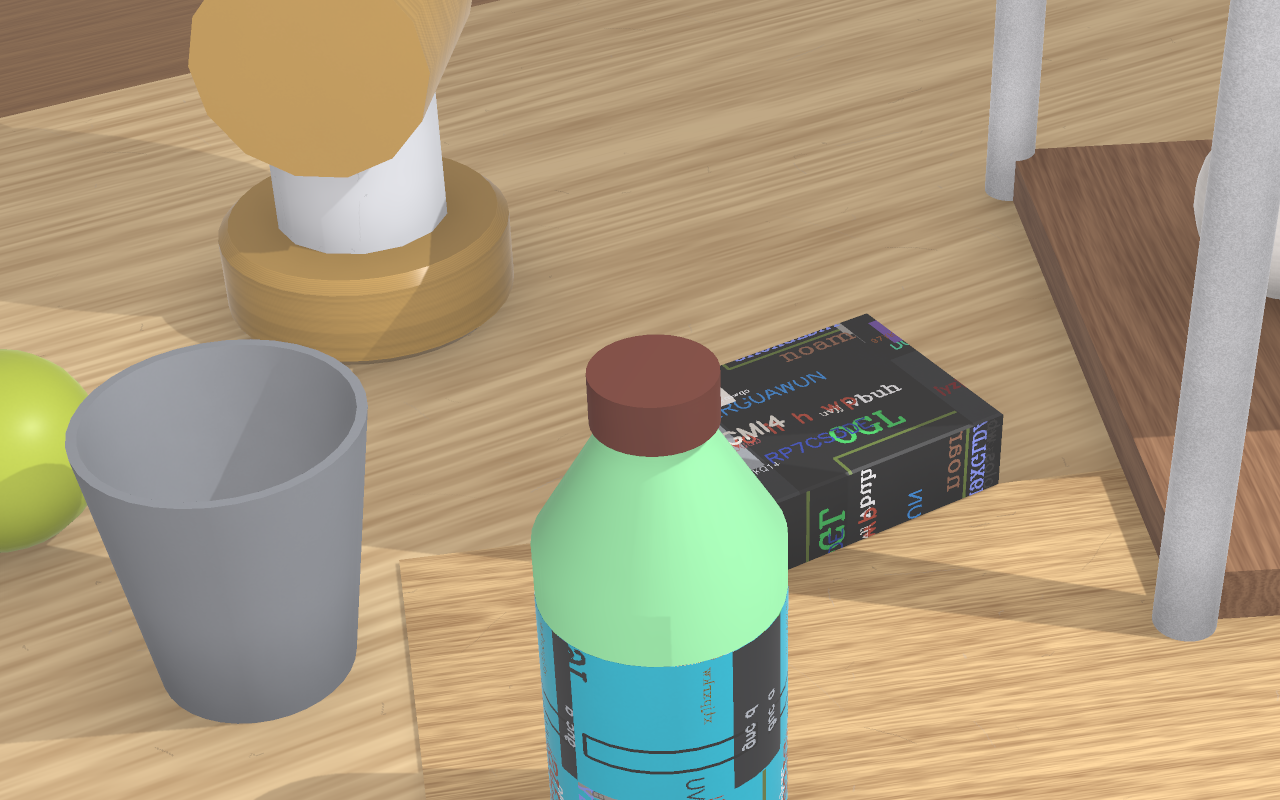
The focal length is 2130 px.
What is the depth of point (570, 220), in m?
0.844
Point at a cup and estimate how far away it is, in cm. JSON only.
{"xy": [245, 563], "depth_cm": 56.4}
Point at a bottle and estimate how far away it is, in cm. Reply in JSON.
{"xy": [661, 594], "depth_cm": 47.3}
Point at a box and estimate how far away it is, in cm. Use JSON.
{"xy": [856, 433], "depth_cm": 66.2}
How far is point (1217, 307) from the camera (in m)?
0.557
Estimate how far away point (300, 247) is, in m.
0.763
